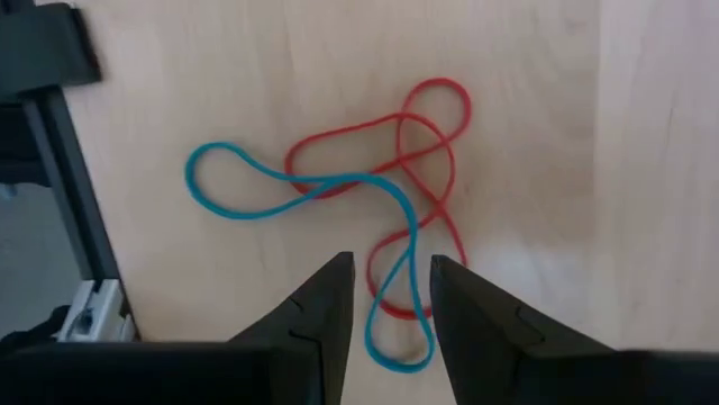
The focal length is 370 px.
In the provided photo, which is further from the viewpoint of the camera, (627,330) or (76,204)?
(76,204)

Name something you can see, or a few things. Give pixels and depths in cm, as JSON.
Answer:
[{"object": "pale wooden counter", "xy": [539, 68], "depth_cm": 10.8}]

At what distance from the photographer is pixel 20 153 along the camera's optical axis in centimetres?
14.4

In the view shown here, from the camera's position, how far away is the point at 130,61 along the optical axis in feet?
0.420

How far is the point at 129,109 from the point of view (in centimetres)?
13.3

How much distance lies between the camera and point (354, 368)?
0.145m

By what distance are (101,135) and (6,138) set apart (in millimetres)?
42

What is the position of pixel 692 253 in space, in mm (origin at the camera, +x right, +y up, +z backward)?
(104, -16, -114)

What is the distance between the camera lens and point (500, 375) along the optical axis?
0.215 ft

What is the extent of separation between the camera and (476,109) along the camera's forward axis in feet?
0.373

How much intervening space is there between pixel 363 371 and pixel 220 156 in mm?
99

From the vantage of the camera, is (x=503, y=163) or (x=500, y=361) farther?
(x=503, y=163)

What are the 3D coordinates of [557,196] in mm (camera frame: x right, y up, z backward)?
(63, 2, -116)

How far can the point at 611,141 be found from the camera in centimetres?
11.0

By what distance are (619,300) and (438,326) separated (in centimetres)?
7.1

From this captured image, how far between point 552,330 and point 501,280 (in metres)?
0.064

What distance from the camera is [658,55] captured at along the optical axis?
0.102 m

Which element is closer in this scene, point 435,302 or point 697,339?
point 435,302
